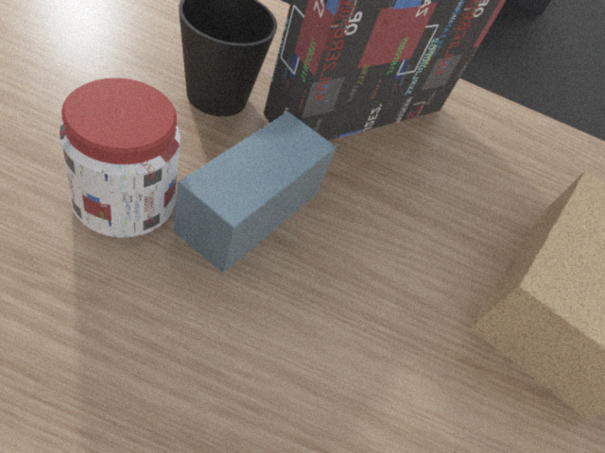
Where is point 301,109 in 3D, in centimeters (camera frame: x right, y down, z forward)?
(-0.1, -10.5, 45.2)

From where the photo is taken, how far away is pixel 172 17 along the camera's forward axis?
22.46 inches

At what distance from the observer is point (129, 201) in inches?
13.67

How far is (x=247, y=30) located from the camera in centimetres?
48.5

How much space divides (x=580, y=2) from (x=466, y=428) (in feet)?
9.625

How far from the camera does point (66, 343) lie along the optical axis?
328 millimetres

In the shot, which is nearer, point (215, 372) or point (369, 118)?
point (215, 372)

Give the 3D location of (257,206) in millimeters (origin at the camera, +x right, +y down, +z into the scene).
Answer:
(-32, -14, 358)

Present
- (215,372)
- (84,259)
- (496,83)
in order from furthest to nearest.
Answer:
(496,83) → (84,259) → (215,372)

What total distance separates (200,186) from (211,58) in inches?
5.39

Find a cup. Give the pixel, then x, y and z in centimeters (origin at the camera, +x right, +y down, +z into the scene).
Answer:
(221, 62), at (-6.9, -14.1, 43.2)

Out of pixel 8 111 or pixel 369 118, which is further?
pixel 369 118

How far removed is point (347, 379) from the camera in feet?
1.186

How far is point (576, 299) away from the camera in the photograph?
1.200 ft

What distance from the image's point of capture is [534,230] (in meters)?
0.479

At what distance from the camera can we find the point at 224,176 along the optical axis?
366 mm

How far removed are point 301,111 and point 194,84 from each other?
0.340 feet

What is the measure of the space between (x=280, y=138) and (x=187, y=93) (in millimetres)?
139
